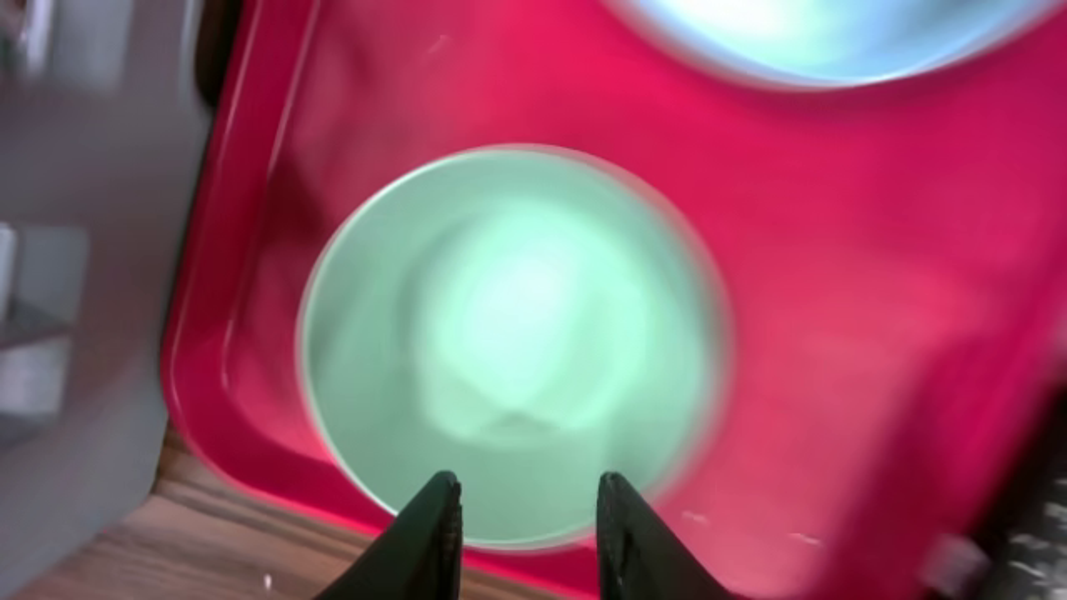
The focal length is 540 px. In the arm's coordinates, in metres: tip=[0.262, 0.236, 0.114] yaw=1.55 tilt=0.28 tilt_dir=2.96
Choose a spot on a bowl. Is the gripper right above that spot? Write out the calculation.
Bowl: pixel (507, 340)
Going straight down, the gripper lands at: (516, 342)
Error right in the picture ≈ -0.003 m
Error up in the picture ≈ 0.001 m
Picture right, in the arm's axes = (cos(yaw), sin(yaw)) = (cos(1.55), sin(1.55)) = (0.021, 1.000)
Picture up, in the arm's axes = (-sin(yaw), cos(yaw)) = (-1.000, 0.021)
Move = error right · picture right + error up · picture up = -0.003 · (0.021, 1.000) + 0.001 · (-1.000, 0.021) = (-0.001, -0.003) m
New position = tip + move = (0.262, 0.236) + (-0.001, -0.003) = (0.261, 0.233) m
Distance to move = √((-0.001)² + (-0.003)²) = 0.003 m
Lined up (within 0.02 m)? 0.003 < 0.02, so yes
